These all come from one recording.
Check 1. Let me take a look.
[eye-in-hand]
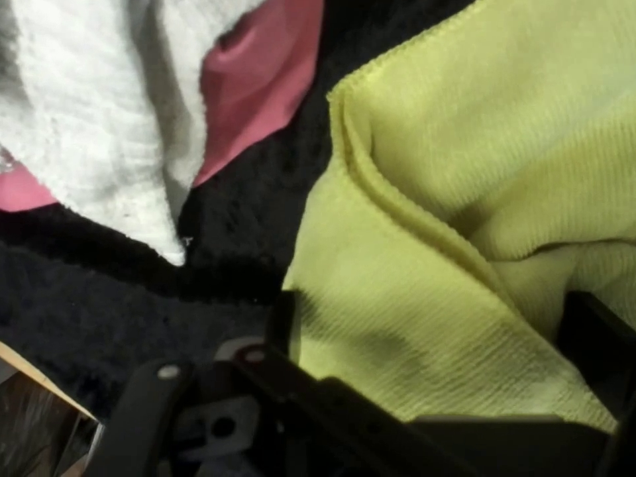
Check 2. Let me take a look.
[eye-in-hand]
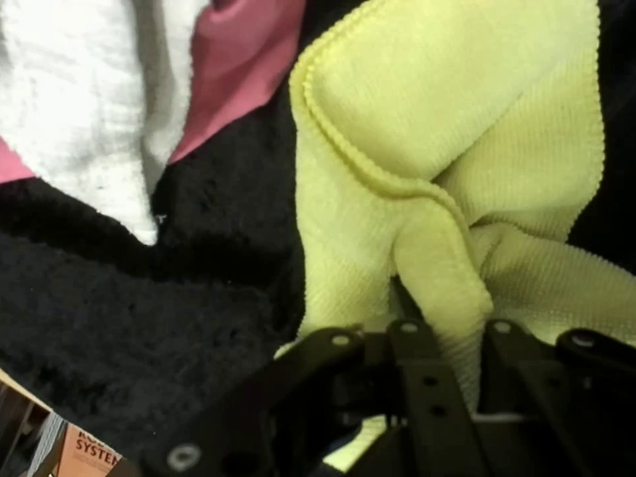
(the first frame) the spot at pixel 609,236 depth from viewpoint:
5.7 in
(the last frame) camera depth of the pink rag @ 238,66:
6.4 in
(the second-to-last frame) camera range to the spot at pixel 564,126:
5.5 in
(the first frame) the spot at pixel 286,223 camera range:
7.6 in
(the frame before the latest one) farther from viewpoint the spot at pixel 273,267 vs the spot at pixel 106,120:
the spot at pixel 273,267
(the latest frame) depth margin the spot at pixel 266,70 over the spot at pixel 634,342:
1.6 in
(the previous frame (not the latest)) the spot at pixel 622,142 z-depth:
5.4 in
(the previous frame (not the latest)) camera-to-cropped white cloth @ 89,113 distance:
5.3 in
